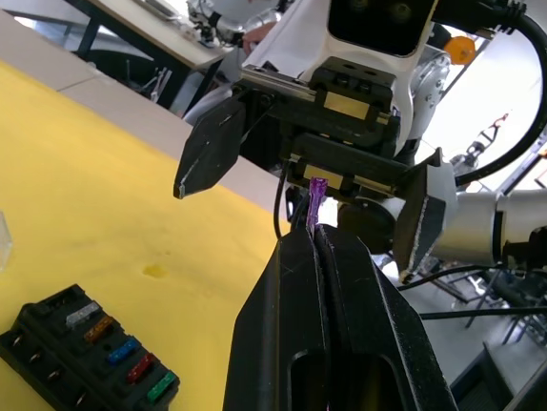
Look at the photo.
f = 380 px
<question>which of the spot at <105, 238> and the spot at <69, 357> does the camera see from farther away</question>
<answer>The spot at <105, 238></answer>
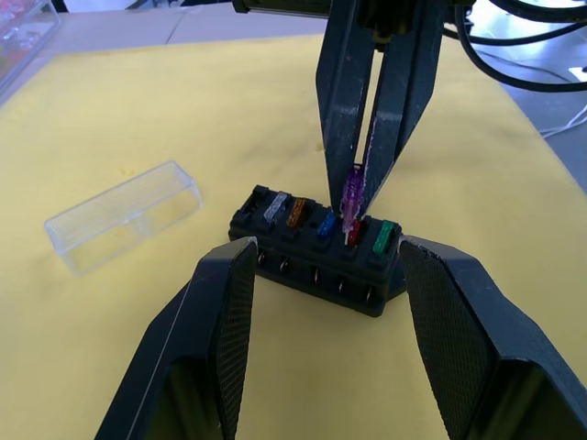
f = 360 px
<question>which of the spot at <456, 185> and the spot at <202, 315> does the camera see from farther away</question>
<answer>The spot at <456, 185></answer>
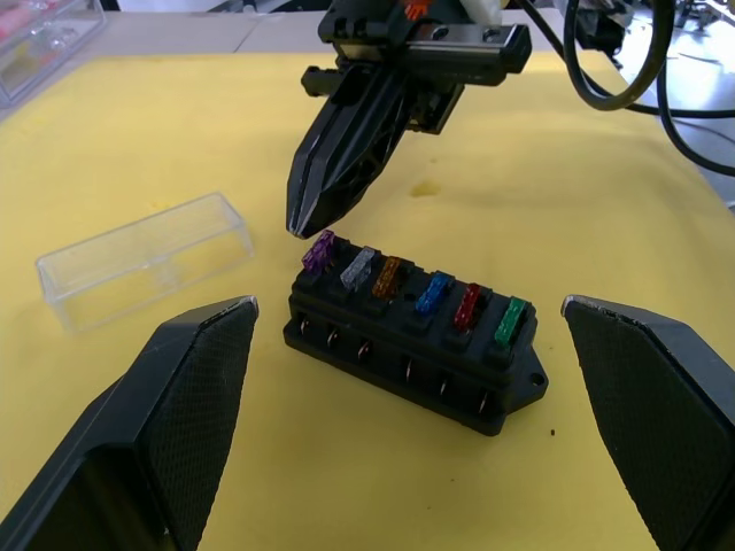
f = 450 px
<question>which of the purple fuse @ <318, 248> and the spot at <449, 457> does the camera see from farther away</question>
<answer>The purple fuse @ <318, 248></answer>
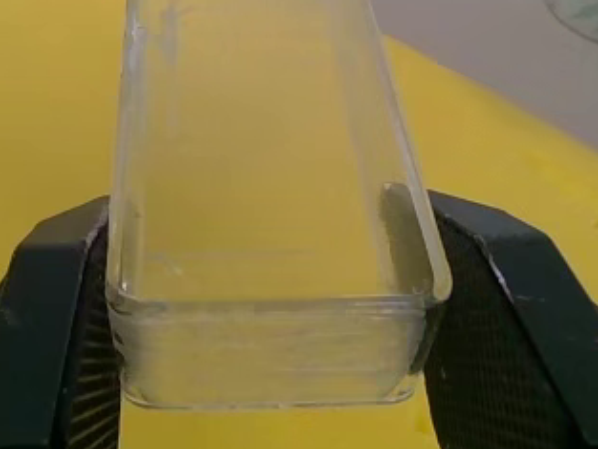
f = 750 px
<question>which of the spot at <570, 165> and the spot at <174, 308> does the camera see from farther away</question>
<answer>The spot at <570, 165></answer>
